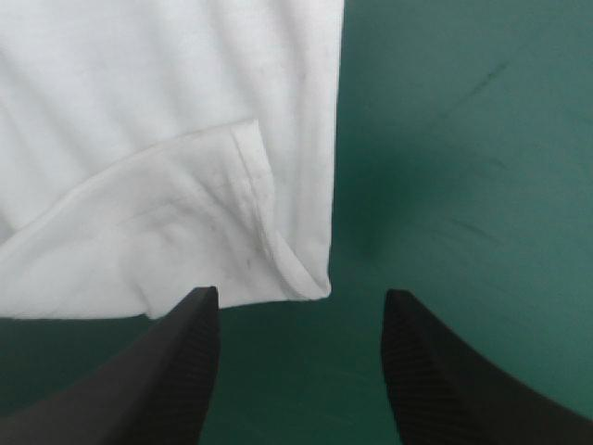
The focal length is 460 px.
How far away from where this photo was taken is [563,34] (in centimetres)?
12.6

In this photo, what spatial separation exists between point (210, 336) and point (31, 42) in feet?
0.318

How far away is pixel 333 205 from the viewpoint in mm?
146

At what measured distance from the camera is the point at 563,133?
0.440 feet

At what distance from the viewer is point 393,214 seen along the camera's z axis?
145mm

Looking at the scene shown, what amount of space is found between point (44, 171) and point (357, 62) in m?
0.099

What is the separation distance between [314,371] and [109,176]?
0.098 meters

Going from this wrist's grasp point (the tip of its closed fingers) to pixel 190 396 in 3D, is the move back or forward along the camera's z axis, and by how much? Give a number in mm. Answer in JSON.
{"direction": "back", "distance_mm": 26}

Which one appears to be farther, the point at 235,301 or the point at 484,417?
the point at 235,301

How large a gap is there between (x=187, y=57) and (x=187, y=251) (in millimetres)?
62

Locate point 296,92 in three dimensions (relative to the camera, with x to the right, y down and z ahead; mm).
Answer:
(0, -31, 132)

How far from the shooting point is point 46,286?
148 millimetres

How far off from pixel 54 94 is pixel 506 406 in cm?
13.6

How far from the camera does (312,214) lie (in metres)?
0.144

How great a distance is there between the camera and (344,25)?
128 mm

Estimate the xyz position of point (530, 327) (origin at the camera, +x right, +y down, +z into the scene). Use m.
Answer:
(0.079, 0.043, 0.155)

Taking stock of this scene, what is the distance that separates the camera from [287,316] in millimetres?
160

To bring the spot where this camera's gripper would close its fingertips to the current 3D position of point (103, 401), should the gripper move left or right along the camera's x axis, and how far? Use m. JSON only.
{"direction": "left", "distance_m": 0.030}

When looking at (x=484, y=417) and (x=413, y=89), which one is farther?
(x=413, y=89)

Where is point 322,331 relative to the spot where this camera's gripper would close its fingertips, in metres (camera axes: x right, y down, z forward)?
(0.008, 0.014, 0.039)

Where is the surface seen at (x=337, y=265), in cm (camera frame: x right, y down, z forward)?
(1.4, 2.2, 15.3)

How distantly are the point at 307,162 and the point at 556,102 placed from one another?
0.239ft

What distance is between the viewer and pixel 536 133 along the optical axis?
134 mm

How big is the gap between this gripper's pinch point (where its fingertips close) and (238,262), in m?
0.038

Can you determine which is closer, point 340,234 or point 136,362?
point 136,362
